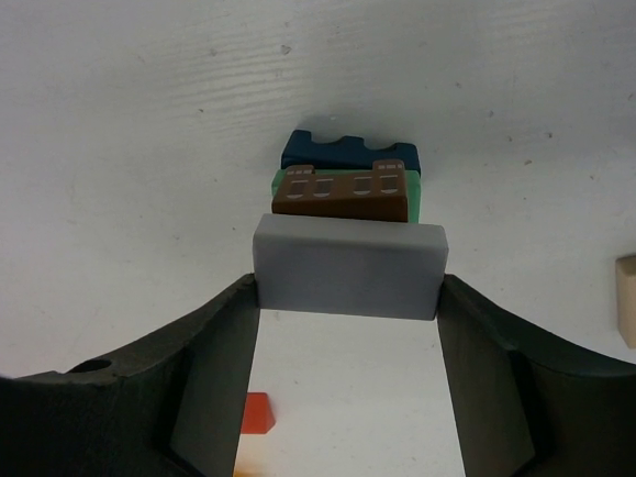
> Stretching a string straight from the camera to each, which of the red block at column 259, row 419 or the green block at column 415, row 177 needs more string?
The red block
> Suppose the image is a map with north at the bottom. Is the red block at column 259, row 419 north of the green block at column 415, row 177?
Yes
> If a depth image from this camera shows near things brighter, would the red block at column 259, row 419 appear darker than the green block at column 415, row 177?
Yes
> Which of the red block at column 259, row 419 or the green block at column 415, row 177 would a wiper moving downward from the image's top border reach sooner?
The green block
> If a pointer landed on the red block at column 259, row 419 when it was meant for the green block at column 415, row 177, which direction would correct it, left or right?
Right
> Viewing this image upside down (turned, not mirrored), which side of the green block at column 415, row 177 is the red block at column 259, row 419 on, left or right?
Right
